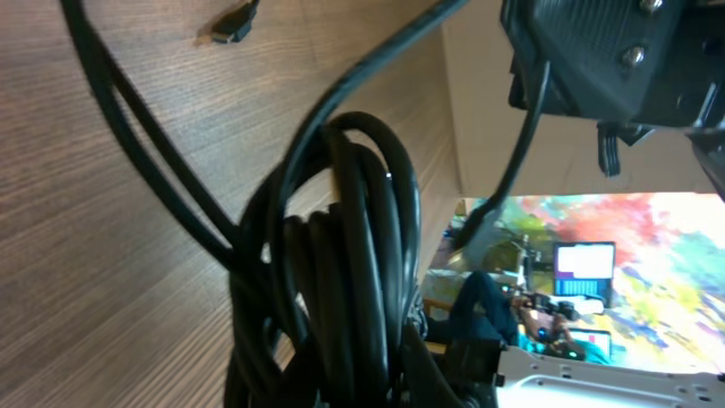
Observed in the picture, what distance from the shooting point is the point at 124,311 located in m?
0.213

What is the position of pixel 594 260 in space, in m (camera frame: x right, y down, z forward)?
(1.403, 0.334, 2.213)

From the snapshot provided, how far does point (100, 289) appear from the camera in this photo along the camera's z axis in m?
0.202

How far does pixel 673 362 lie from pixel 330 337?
9.919ft

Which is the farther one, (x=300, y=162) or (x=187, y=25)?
(x=187, y=25)

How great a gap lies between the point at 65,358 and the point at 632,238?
256.1 centimetres

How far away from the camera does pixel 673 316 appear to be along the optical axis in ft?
7.022

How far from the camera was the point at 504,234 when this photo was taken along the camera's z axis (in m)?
2.467

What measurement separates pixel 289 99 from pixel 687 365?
2945 mm

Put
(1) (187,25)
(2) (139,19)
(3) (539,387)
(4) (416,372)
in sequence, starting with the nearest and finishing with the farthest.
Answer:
1. (4) (416,372)
2. (2) (139,19)
3. (1) (187,25)
4. (3) (539,387)

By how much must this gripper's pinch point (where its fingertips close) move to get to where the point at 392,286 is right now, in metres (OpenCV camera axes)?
(0.007, -0.018, -0.023)

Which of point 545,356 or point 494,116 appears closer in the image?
point 545,356

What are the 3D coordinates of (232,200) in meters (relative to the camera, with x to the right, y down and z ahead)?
(-0.101, -0.004, 0.283)

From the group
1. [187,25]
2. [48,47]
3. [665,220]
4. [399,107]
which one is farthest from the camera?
[665,220]

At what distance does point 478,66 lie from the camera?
0.756m

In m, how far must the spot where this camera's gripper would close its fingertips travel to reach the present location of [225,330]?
0.219

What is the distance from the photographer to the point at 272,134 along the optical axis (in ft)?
1.048

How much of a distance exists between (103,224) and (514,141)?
2.538 ft

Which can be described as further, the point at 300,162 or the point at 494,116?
the point at 494,116

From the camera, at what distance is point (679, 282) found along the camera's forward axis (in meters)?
2.064

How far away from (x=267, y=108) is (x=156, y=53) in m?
0.099

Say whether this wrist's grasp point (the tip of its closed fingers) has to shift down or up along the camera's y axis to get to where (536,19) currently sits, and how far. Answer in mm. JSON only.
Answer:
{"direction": "up", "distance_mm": 101}

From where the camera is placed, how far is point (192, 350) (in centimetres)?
25.3

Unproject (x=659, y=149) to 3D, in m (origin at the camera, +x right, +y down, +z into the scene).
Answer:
(0.559, -0.106, 0.685)

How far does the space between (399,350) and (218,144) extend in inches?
9.47

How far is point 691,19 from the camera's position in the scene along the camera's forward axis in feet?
0.473

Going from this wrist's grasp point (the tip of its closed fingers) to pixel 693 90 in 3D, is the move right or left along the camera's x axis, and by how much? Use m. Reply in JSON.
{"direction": "right", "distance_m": 0.136}
